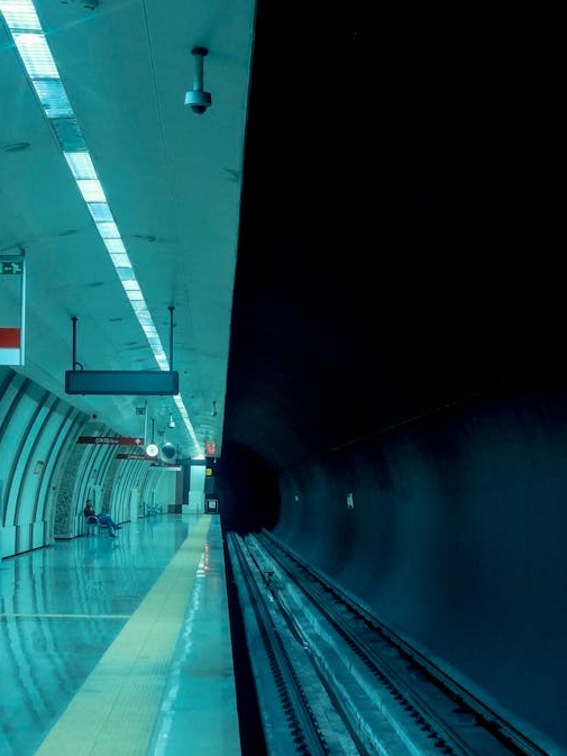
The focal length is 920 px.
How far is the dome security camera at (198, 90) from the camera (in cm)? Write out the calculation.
Edge pixels: (198, 45), (198, 115)
Real size ~ 36.9 cm
Size in the image = 115 - 45 = 70 px
Depth = focal length * real size / size in the image = 920 * 36.9 / 70 = 485.0 cm
